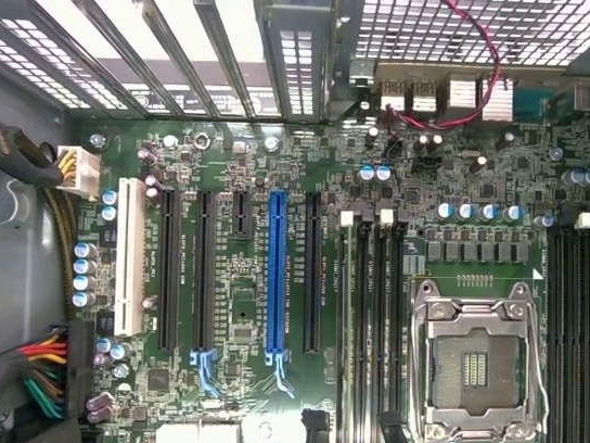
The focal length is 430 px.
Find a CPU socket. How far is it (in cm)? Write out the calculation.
Pixel: (474, 371)
Opposite edges: (476, 442), (479, 298)
Apparent span = sqrt((479 - 476)**2 + (442 - 298)**2) = 144 px
Actual span ~ 8.4 cm
Depth = focal length * actual span / apparent span = 430 * 8.4 / 144 = 25.1 cm
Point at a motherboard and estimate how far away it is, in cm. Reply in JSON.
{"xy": [322, 236], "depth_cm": 25.0}
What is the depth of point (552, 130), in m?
0.259
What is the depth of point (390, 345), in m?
0.249
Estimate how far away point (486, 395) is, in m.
0.249
